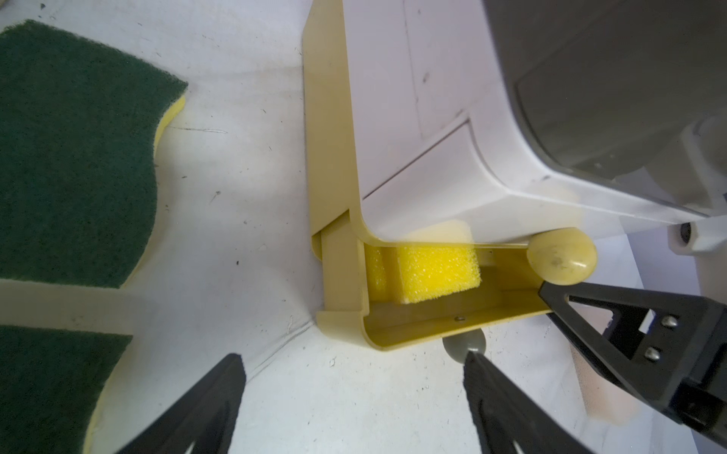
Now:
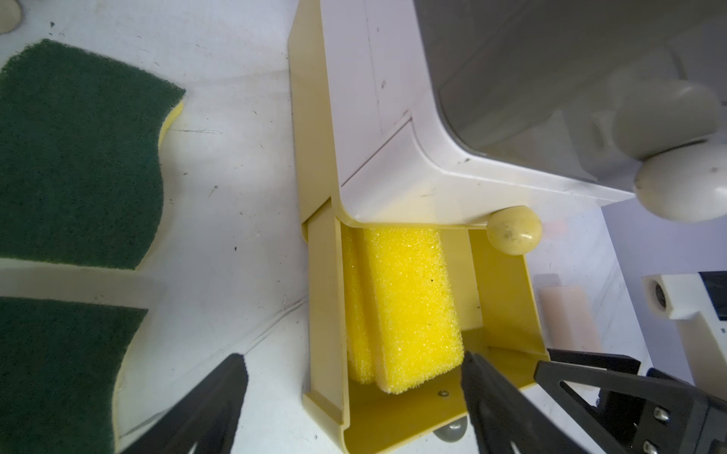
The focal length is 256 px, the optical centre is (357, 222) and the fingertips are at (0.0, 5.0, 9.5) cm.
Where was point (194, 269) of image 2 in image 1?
[190, 287]
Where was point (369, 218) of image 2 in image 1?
[396, 237]
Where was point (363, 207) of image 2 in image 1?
[390, 225]
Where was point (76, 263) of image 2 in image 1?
[48, 281]
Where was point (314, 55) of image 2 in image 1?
[333, 51]
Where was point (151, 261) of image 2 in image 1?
[140, 277]
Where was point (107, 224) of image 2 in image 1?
[89, 235]
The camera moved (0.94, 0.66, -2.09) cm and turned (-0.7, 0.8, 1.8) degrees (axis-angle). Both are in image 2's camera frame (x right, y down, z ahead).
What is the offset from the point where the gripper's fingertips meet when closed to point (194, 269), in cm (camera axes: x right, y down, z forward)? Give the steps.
Same point in image 1: (190, 287)
Lens distortion: small, but non-square pixels can throw off triangulation
Estimated depth ≈ 16.3 cm
Right of the camera ≈ -10.3 cm
Down from the camera ≈ 2.8 cm
Offset = (right, down, depth) − fingertips = (-10.3, 2.8, 16.3) − (0.0, 5.0, 9.5) = (-10.3, -2.2, 6.8) cm
Between the fingers? no
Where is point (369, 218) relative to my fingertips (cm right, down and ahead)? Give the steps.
Same point in image 1: (396, 237)
Lens distortion: small
Corrected for the turn = (396, 237) rotated by (0.7, -0.8, -1.8) degrees = (393, 233)
Parallax in x = 393 − 369 = 24 px
Pixels from centre = 393 − 357 = 36 px
Depth = (focal length × move right − pixels from centre × move ahead) ÷ parallax = (256 × 0.94 − 36 × (-2.09)) ÷ 24 = (240.64 − (-75.24)) ÷ 24 = 315.88 ÷ 24 = 13.2 cm
Right of the camera = (x − centre x) × depth ÷ focal length = (369 − 357) × 13.2 ÷ 256 = 0.6 cm
Down from the camera = (y − centre y) × depth ÷ focal length = (218 − 222) × 13.2 ÷ 256 = -0.2 cm
Offset = (right, down, depth) − fingertips = (0.6, -0.2, 13.2) − (0.0, 5.0, 9.5) = (0.6, -5.2, 3.7) cm
Between the fingers? no
